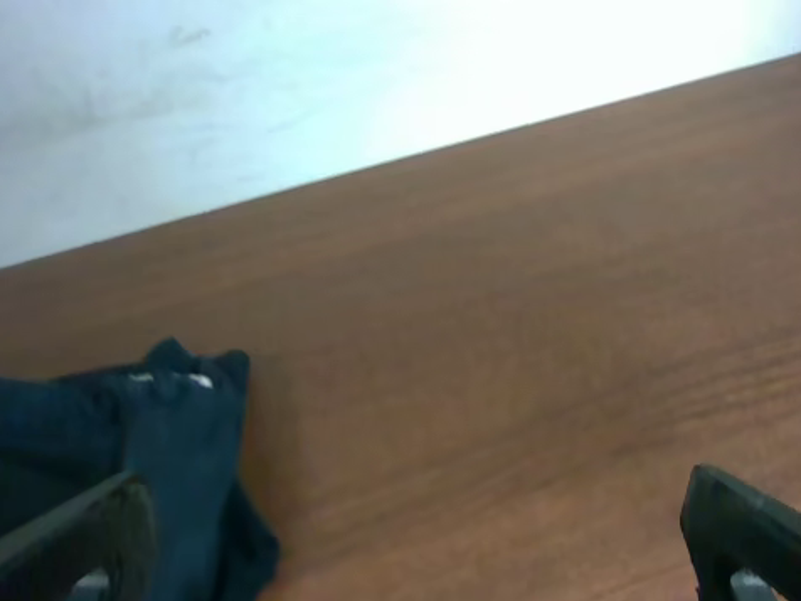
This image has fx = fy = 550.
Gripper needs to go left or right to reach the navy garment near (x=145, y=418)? Left
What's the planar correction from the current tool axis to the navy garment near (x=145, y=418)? Left 15.5 cm and down 12.0 cm
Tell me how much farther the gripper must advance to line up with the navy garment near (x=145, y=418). 17.5 cm
